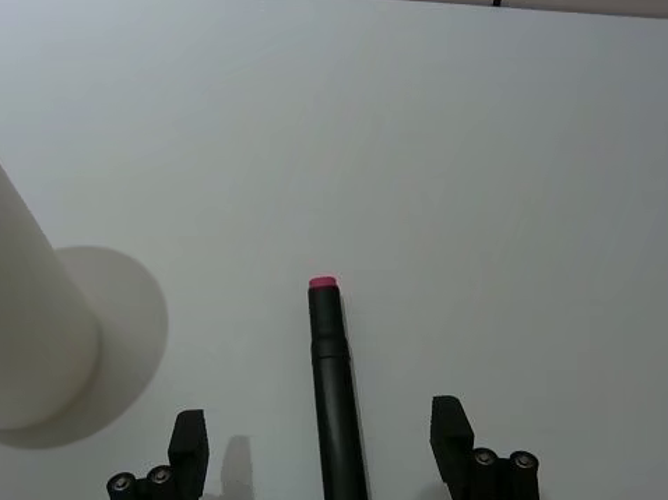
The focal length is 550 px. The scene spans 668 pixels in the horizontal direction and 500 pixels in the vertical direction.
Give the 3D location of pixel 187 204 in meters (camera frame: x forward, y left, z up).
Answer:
(0.298, 0.080, 0.025)

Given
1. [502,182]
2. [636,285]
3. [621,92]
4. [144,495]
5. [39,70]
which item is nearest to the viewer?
[144,495]

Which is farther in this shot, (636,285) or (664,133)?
(664,133)

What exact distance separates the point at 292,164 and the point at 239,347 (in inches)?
4.32

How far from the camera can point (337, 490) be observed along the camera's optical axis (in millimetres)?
208

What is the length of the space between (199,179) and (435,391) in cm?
16.9

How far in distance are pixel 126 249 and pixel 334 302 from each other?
11.7 cm

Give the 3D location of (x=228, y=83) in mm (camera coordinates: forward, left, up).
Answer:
(343, 66, 105)

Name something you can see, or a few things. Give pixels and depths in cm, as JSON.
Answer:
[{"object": "red-tipped pen", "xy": [331, 342], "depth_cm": 23.7}]

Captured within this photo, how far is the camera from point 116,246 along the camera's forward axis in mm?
285

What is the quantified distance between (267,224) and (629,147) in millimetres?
204

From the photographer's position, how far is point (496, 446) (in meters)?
0.238

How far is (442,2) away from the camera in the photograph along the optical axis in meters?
0.367

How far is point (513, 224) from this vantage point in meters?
0.291

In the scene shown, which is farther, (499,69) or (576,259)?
(499,69)

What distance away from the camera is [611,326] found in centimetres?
26.4

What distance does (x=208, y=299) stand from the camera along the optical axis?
270mm

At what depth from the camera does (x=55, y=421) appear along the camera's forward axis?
9.38 inches
